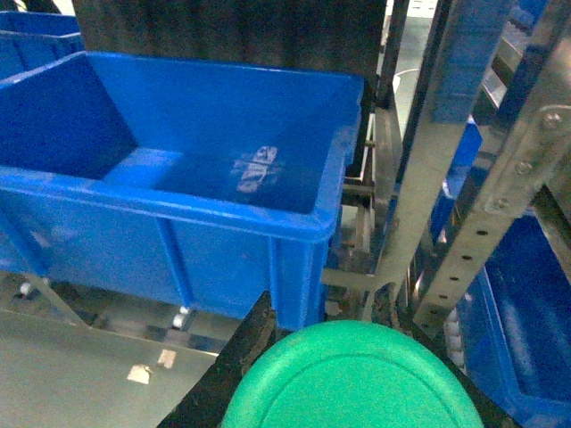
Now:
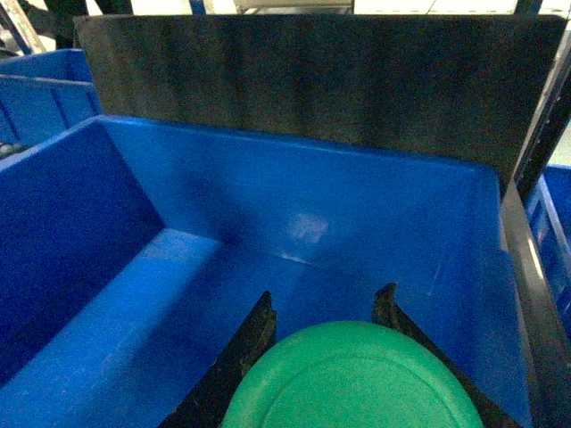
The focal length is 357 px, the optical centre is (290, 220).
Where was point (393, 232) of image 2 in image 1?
[307, 127]
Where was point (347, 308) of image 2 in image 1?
[279, 184]
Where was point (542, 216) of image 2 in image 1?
hidden
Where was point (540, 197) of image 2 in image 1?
hidden
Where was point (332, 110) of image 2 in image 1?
[263, 41]
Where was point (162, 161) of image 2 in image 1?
[138, 87]
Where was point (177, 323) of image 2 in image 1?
hidden
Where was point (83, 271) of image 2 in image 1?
[75, 174]
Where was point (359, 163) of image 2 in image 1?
[282, 77]
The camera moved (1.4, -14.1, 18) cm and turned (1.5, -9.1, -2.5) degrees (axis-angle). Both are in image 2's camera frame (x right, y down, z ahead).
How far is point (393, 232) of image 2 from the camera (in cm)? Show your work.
Match in image 1: (307, 127)
Lens distortion: small
With the camera's turn undone = (307, 127) rotated by (-1.5, 9.1, 2.5) degrees = (368, 137)
Shift in y = 137 − 232 = -95 px
Pixels from centre = 137 − 220 = -83 px
Depth = (focal length × move down − pixels from centre × move ahead) / shift = (357 × (-14.1) − (-83) × 18) / (-95) = (-5033.7 − (-1494)) / (-95) = -3539.7 / (-95) = 37.3 cm
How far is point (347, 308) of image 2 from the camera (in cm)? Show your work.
Match in image 1: (279, 184)
Lens distortion: small
With the camera's turn undone = (279, 184) rotated by (-1.5, 9.1, 2.5) degrees = (337, 194)
Shift in y = 194 − 308 = -114 px
Pixels from centre = 194 − 220 = -26 px
Depth = (focal length × move down − pixels from centre × move ahead) / shift = (357 × (-14.1) − (-26) × 18) / (-114) = (-5033.7 − (-468)) / (-114) = -4565.7 / (-114) = 40.0 cm
